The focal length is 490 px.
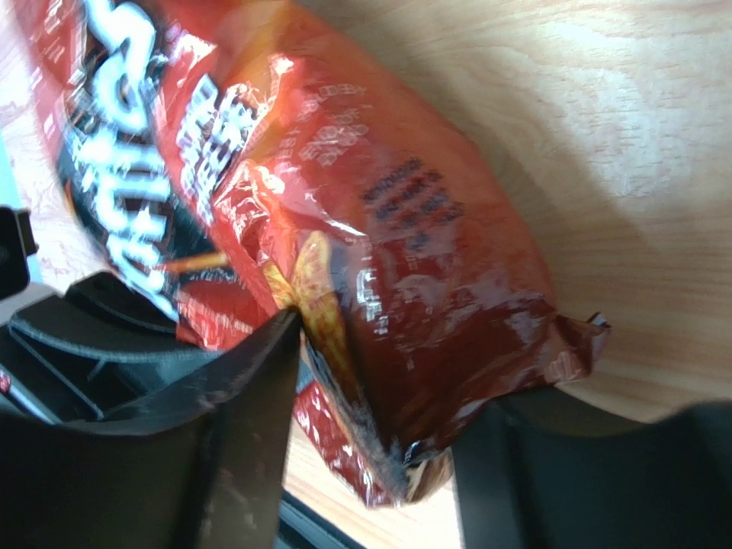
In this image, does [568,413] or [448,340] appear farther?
[448,340]

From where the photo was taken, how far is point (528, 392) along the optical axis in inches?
3.49

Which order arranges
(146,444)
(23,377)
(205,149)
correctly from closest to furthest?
(146,444) < (205,149) < (23,377)

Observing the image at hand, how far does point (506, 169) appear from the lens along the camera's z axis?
0.123m

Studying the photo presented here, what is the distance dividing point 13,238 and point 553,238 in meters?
0.227

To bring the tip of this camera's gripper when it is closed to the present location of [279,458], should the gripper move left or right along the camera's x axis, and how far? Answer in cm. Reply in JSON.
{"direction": "left", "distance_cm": 1.8}

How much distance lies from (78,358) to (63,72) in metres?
0.109

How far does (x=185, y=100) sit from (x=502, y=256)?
0.098 metres

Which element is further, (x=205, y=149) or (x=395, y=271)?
(x=205, y=149)

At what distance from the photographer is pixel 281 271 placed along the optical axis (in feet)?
0.386

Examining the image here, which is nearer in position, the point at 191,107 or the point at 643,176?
the point at 643,176

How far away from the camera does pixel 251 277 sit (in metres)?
0.137

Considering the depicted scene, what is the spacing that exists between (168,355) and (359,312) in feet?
0.388

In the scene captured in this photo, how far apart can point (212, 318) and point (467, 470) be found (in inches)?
4.33

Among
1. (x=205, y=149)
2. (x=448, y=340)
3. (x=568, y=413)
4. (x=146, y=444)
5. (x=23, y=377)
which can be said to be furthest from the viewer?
(x=23, y=377)

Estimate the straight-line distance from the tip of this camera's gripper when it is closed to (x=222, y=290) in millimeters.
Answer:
50

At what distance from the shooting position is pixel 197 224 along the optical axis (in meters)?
0.154

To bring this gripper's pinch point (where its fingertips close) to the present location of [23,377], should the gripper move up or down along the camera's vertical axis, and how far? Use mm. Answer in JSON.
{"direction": "down", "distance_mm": 23}

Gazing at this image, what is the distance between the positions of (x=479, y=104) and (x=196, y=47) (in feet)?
0.257

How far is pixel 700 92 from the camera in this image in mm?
90

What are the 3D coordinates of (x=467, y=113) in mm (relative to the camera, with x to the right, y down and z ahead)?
(26, -42, 127)

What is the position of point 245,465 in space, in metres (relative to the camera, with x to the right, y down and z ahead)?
(-0.018, 0.029, 0.074)

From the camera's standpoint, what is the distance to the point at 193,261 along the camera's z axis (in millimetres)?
164

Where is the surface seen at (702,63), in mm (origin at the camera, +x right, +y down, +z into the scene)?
(62, -39, 89)

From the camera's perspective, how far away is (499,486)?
2.47 inches

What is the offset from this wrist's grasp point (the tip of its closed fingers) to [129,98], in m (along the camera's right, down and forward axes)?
(-0.076, -0.072, 0.005)

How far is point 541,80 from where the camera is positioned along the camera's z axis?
11.1 cm
